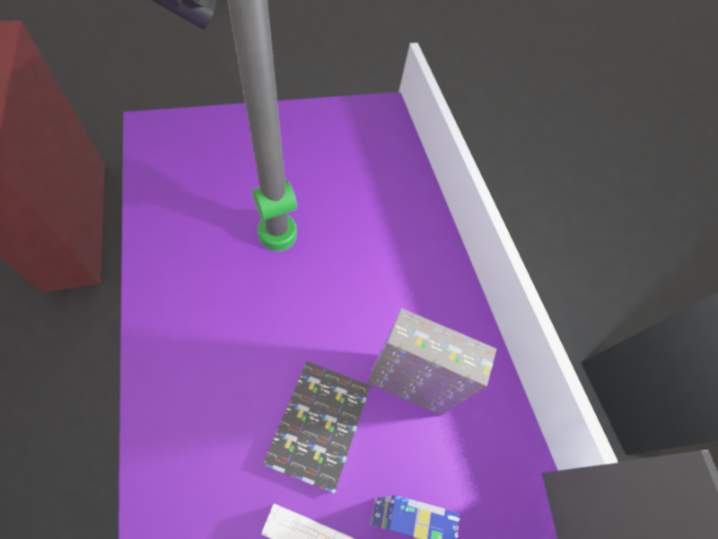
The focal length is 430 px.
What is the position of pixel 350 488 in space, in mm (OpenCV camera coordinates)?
(-14, 365, 712)

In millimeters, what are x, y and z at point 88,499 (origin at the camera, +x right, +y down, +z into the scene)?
(-920, 780, 1451)

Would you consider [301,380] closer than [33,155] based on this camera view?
Yes

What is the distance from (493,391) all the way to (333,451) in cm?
32.6

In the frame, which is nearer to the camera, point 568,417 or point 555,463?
point 568,417

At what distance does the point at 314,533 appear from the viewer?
0.642 meters

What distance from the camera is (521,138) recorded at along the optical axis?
2563 millimetres

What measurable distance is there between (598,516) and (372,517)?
0.324 meters

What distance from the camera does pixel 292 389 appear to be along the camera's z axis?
779 mm

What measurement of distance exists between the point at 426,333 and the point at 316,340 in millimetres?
281

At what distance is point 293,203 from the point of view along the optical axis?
2.662 ft

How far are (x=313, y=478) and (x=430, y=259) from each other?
50.0 cm

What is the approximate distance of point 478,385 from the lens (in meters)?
0.601

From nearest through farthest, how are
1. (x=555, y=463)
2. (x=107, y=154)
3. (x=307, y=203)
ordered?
(x=555, y=463) → (x=307, y=203) → (x=107, y=154)

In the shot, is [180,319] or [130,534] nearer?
[130,534]

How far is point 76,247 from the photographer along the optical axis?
1.645m

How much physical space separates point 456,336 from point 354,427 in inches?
10.27

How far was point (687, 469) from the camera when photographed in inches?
16.81

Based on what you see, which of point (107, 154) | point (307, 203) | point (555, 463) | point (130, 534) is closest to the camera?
point (130, 534)

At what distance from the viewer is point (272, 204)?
79.2cm

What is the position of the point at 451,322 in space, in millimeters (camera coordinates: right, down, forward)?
(192, 108, 881)

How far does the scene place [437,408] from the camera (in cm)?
75.8

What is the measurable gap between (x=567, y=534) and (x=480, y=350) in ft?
0.972
